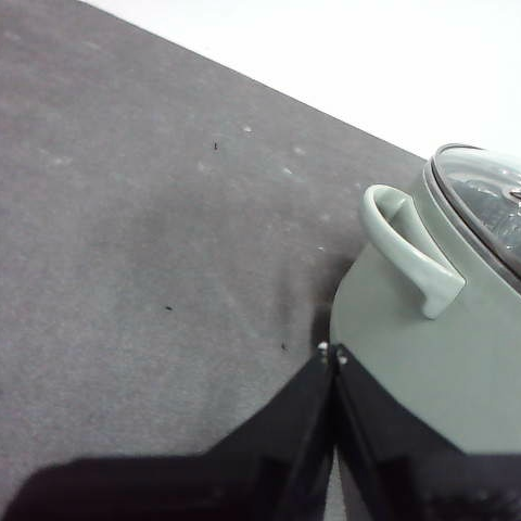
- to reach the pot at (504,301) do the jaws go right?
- yes
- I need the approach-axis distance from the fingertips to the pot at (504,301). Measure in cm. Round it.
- 7 cm
